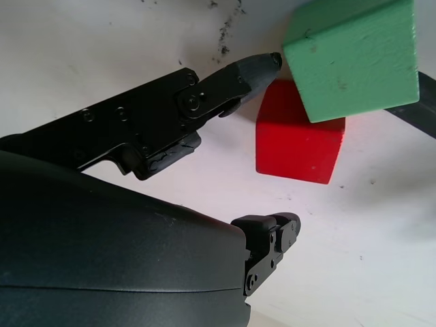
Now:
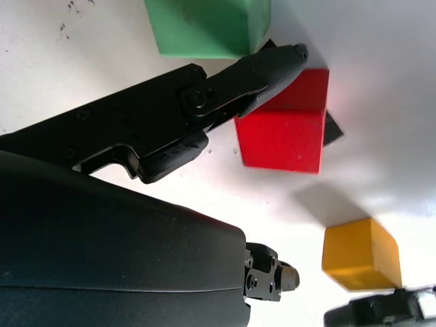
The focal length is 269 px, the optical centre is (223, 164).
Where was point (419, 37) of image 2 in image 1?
out of view
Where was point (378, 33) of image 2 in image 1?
out of view
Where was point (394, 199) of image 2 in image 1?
out of view
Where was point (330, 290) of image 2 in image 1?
out of view
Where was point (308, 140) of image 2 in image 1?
moved
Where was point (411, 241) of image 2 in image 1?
out of view
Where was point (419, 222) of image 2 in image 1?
out of view
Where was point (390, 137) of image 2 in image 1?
out of view
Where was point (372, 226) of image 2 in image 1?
out of view
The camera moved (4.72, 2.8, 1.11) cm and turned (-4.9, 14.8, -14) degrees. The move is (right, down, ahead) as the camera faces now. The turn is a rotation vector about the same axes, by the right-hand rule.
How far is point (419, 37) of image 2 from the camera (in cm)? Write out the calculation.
In image 1: out of view, so can't triangulate
Depth by eye ≈ 13.8 cm
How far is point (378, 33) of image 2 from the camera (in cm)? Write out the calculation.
In image 1: out of view, so can't triangulate
Depth by eye ≈ 14.4 cm
